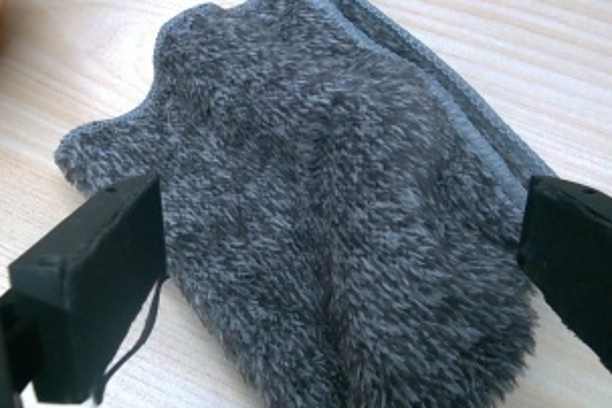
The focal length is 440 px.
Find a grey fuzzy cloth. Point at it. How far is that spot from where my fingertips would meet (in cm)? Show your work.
Where the fingertips would meet: pixel (337, 191), depth ≈ 11.2 cm
Grey fuzzy cloth: pixel (330, 217), depth ≈ 12.9 cm
Forward = object depth - fingertip depth = 12.9 - 11.2 = 1.7 cm
Right of the fingertips ≈ -0.1 cm
Down from the fingertips ≈ 0.9 cm
Total distance = √(forward² + right² + down²) = √(1.7² + (-0.1)² + 0.9²) = 1.9 cm
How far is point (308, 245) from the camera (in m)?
0.14
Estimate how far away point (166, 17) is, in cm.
19.9
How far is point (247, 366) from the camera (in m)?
0.13
